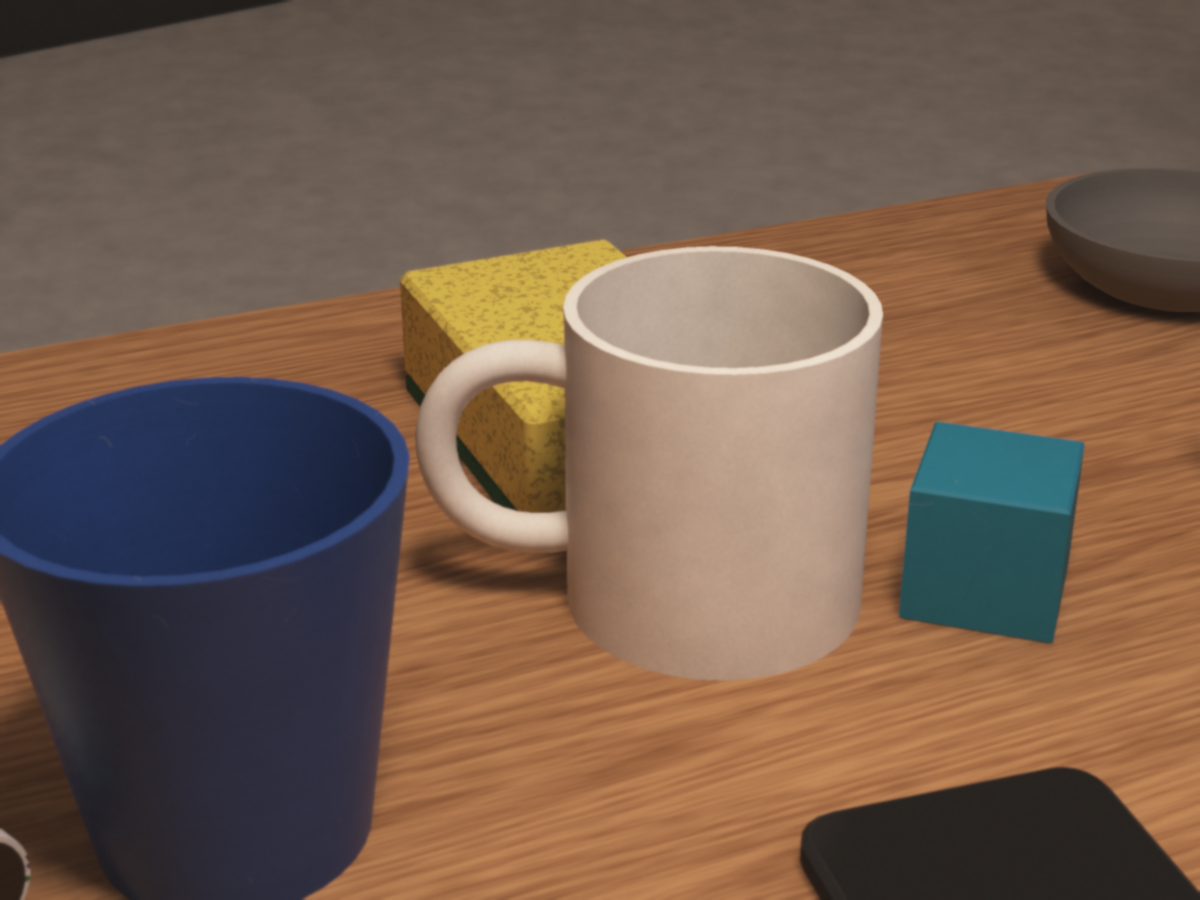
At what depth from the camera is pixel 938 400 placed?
57.2 cm

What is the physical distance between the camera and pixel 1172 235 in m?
0.672

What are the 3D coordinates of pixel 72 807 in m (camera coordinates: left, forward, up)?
(0.114, 0.399, -0.077)

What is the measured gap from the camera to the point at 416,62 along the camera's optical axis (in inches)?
119.96

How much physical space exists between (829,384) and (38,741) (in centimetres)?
19.7

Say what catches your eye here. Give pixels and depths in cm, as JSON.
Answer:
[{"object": "block", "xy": [990, 531], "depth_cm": 44.3}]

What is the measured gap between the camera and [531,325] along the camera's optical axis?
20.70 inches

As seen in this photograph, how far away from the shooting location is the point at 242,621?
0.325m

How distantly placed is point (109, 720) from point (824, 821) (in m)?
0.146

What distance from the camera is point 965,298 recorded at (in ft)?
2.108

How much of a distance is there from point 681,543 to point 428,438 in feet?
0.224

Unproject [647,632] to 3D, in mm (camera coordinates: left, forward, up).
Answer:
(-11, 439, -43)

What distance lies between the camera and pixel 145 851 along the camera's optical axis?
0.358 meters

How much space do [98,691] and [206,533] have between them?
0.224 ft

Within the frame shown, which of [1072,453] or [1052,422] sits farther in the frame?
[1052,422]

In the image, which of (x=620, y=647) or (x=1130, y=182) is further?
(x=1130, y=182)

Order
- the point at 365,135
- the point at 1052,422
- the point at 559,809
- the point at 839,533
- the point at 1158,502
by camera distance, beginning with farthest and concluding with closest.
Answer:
the point at 365,135, the point at 1052,422, the point at 1158,502, the point at 839,533, the point at 559,809

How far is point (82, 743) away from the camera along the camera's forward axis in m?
0.347
